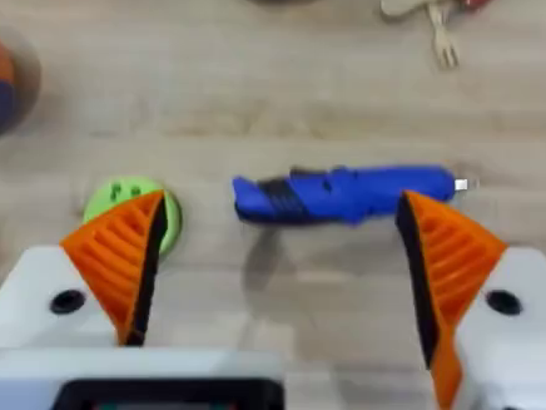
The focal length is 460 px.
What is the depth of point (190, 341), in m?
0.426
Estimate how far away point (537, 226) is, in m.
0.439
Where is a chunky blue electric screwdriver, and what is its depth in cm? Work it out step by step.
Pixel: (345, 194)
Edges: (235, 198), (456, 192)
Apparent size = √((456 − 235)² + (198 − 192)²) = 221 px
True size ≈ 20.1 cm
Depth = focal length × true size ÷ apparent size = 460 × 20.1 ÷ 221 = 41.8 cm
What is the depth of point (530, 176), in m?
0.451
